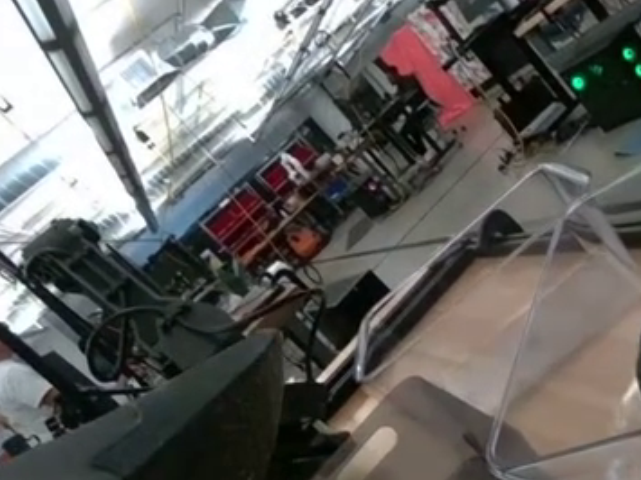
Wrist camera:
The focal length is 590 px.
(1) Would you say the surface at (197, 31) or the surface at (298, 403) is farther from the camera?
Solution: The surface at (197, 31).
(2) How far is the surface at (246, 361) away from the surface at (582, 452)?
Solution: 17.9 cm.
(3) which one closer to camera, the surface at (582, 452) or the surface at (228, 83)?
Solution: The surface at (582, 452).
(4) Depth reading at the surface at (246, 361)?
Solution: 8.8 cm.
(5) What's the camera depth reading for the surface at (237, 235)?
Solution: 491.5 cm.
